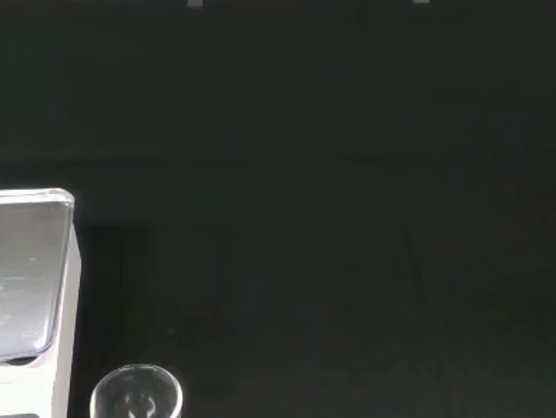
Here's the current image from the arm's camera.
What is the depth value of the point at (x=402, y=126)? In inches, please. ~33.0 inches
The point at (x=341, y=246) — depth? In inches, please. ~28.0 inches
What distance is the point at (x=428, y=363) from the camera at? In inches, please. ~24.6 inches
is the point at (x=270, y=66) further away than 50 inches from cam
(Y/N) N
